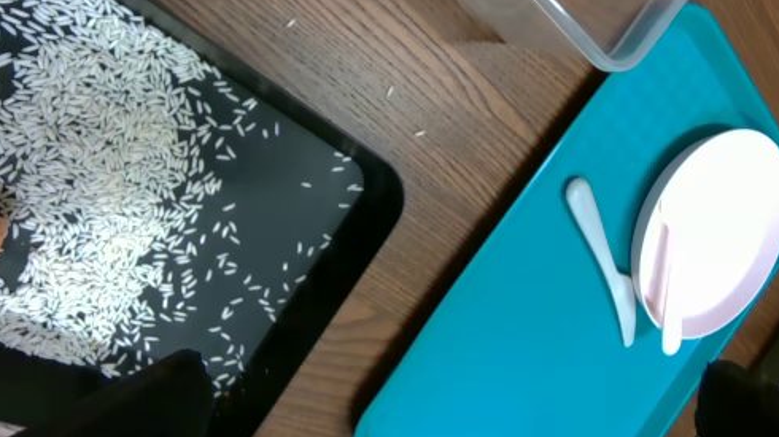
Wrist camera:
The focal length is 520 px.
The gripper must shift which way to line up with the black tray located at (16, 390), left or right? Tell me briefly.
Pretty sure it's left.
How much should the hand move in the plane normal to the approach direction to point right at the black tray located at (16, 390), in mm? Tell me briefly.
Go 201 mm to the left and 112 mm down.
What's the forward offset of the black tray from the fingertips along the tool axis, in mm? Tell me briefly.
101 mm more.
